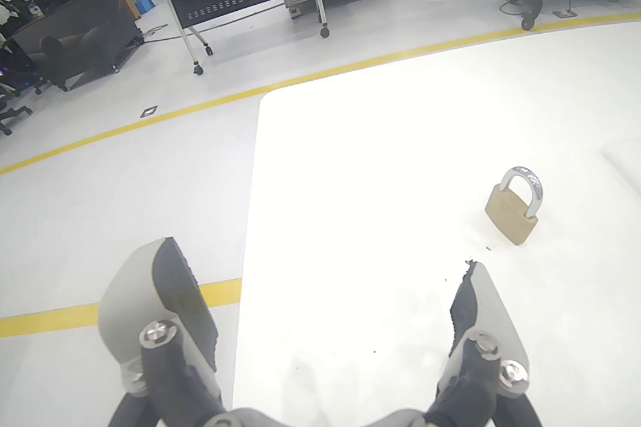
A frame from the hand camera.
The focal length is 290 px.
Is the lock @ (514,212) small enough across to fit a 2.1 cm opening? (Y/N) N
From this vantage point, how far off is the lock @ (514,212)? 23.0 cm
